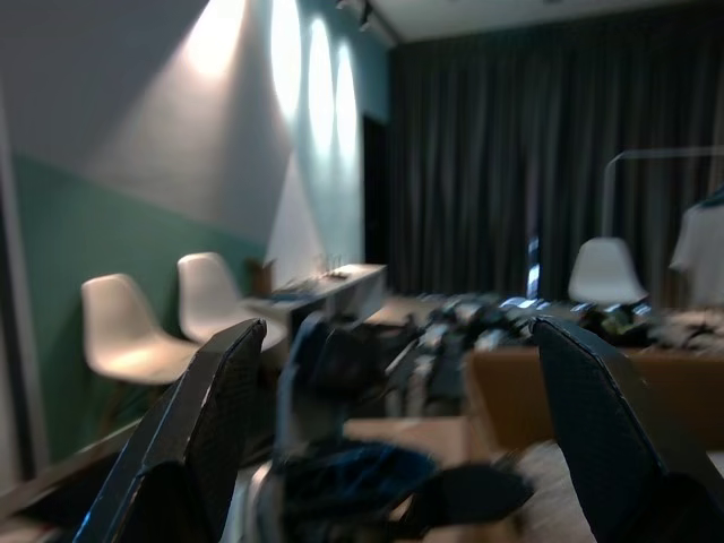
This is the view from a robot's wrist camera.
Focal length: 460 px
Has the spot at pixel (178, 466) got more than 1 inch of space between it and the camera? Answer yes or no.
yes

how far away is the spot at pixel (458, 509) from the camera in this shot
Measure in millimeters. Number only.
182

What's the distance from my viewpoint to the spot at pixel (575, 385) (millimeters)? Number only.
88

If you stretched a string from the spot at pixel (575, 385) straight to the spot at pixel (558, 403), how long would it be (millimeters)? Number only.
12

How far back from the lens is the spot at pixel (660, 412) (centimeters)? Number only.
7.1

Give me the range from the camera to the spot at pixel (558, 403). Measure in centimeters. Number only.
9.8

